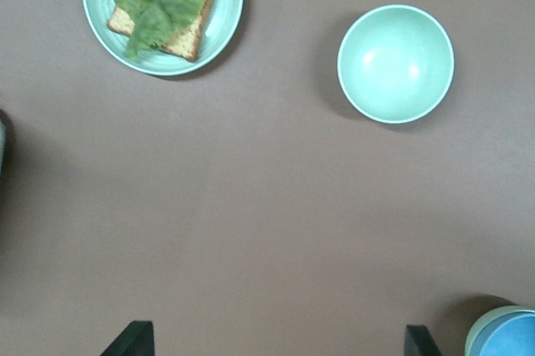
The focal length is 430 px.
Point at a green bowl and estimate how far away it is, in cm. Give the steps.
Position in the image: (394, 58)
Edges: (354, 105), (437, 22)
Apparent size = sqrt((437 - 354)**2 + (105 - 22)**2) = 117 px
True size ~ 13.4 cm
Depth = focal length * true size / apparent size = 430 * 13.4 / 117 = 49.2 cm
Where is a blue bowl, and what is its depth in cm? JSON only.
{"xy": [521, 352], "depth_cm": 57.2}
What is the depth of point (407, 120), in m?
0.500
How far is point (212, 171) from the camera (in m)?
0.570
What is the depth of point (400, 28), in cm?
51.5
